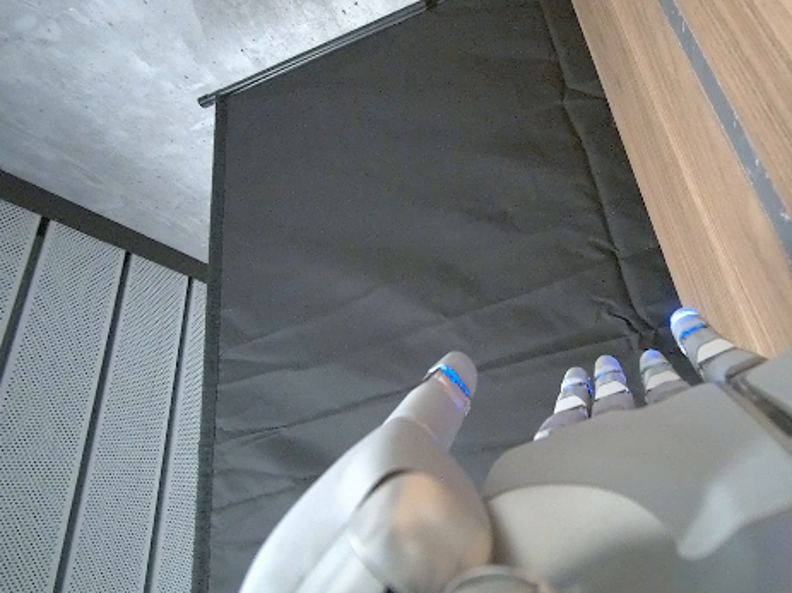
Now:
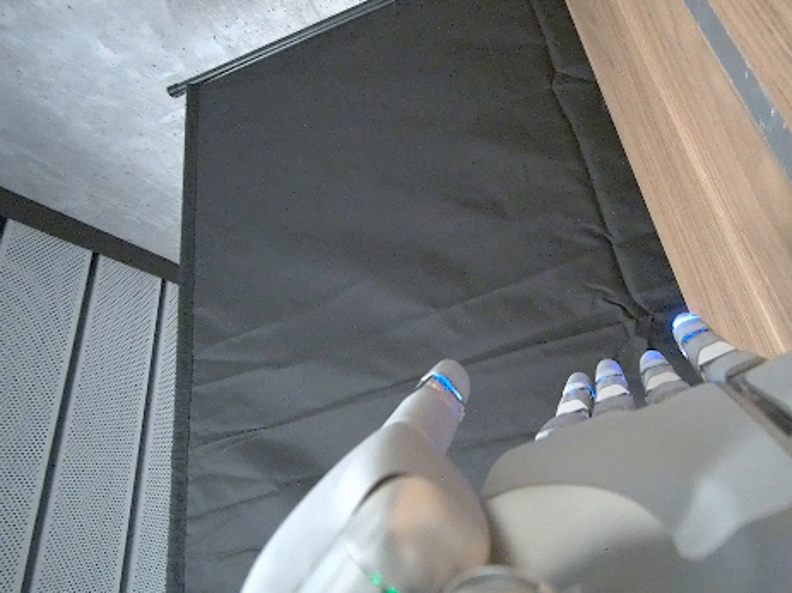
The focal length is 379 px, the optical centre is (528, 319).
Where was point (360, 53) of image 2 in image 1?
[379, 67]
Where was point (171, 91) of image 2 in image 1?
[202, 101]
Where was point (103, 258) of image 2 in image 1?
[135, 257]
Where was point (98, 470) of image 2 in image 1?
[128, 459]
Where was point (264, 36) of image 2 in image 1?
[289, 49]
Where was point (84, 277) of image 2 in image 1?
[118, 276]
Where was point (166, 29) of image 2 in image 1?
[198, 44]
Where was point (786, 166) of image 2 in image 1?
[769, 208]
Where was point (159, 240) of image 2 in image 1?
[188, 240]
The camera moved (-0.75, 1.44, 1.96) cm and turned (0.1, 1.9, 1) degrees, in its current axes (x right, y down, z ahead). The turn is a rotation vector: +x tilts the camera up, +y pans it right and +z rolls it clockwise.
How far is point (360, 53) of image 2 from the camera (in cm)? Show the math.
Match in image 1: (379, 67)
Lens distortion: small, but non-square pixels can throw off triangulation
Estimated depth ≈ 75.1 cm
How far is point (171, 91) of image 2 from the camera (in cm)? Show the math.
Match in image 1: (202, 101)
Lens distortion: small, but non-square pixels can throw off triangulation
Estimated depth ≈ 86.4 cm
